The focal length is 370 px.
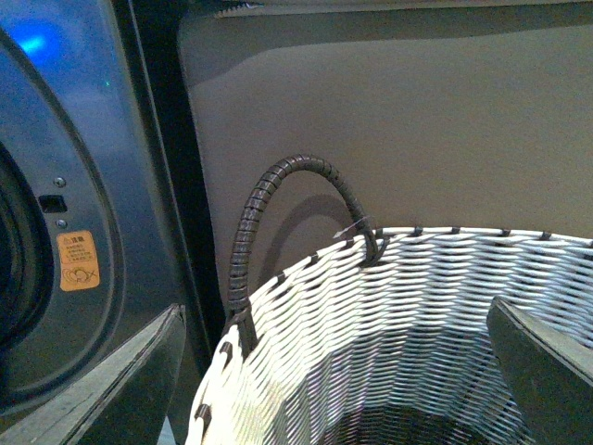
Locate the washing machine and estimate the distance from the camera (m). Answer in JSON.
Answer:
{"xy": [83, 204], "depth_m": 0.292}

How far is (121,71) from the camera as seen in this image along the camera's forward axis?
9.51 inches

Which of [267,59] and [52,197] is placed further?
[52,197]

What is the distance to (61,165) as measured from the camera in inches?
10.82

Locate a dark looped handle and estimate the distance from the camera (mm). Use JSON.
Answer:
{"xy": [253, 206], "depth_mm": 215}

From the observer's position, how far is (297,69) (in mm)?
262

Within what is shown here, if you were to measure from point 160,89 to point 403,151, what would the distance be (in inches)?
7.52

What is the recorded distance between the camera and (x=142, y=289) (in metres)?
0.329

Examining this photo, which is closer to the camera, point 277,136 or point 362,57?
point 362,57

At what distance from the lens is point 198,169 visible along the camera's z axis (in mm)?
309

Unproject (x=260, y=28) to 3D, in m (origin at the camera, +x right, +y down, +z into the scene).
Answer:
(-0.025, -0.136, 0.250)

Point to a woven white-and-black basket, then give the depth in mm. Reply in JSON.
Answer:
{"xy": [397, 305], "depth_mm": 348}

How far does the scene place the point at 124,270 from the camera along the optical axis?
1.048ft

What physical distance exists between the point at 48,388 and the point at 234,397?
30.3cm

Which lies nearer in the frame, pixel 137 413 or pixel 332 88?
pixel 137 413

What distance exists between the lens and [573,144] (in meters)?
0.288

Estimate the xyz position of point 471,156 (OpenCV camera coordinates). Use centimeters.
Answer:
(13.9, -5.7, 29.4)

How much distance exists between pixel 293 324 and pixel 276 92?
0.565 feet

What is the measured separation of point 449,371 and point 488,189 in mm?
202

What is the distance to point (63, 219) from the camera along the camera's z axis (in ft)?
0.983
